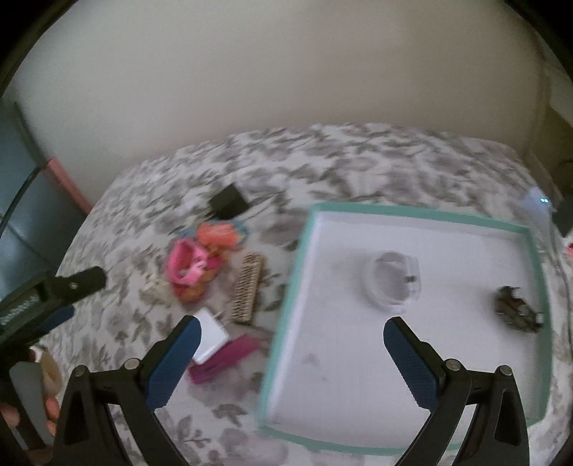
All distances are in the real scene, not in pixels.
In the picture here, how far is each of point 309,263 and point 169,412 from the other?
239 mm

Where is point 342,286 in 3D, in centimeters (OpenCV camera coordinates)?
(5.2, 3.4, 21.4)

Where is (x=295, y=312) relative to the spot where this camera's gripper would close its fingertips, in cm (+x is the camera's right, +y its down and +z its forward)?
(0.4, 2.0, 7.6)

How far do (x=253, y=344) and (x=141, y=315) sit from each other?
184 mm

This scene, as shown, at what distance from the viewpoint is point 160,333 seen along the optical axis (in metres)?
0.233

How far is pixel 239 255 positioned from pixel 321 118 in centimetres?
37.6

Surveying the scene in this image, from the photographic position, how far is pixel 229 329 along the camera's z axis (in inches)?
8.63

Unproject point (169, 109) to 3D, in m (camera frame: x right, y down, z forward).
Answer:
(-0.352, -0.418, 0.472)

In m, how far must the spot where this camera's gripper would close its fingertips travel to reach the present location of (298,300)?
0.083

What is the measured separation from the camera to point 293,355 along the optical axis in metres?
0.188

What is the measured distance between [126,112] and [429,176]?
87.1 cm

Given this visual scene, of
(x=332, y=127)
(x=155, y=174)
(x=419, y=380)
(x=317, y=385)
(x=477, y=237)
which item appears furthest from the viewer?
(x=155, y=174)

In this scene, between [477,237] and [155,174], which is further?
[155,174]

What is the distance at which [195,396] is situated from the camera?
0.598 ft

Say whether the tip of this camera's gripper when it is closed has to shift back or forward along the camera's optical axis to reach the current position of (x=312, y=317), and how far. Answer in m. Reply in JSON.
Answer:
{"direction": "forward", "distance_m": 0.075}

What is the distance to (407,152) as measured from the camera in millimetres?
308

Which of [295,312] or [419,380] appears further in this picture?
[295,312]

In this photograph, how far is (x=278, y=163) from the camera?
0.360 meters

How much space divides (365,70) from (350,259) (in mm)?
400

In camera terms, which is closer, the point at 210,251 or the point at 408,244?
the point at 408,244

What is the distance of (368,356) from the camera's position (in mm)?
171

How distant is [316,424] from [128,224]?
50.7cm

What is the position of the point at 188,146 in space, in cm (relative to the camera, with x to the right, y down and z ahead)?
(-29.6, -30.9, 54.0)

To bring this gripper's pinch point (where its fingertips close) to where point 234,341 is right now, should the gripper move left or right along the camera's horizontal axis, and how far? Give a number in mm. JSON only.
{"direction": "left", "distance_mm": 57}

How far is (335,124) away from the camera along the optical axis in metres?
0.404

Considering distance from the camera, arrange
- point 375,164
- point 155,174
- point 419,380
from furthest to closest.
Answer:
point 155,174 > point 375,164 > point 419,380

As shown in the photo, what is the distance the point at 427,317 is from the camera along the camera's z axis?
174mm
